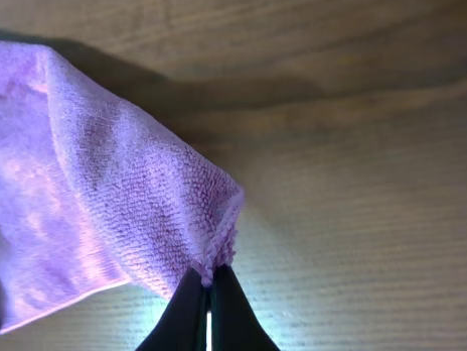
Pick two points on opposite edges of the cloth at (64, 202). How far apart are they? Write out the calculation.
Actual span ≈ 16.5 cm
Opposite edges: (64, 60), (64, 306)
Span in pixels = 306 - 60 = 246 px
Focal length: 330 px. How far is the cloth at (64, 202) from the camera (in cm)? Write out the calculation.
Depth = focal length · actual span / span in pixels = 330 · 16.5 / 246 = 22.1 cm
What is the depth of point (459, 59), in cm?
17.3
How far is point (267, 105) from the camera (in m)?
0.198
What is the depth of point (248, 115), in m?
0.201
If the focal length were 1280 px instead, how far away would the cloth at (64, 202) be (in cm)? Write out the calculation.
Depth = focal length · actual span / span in pixels = 1280 · 16.5 / 246 = 85.9 cm
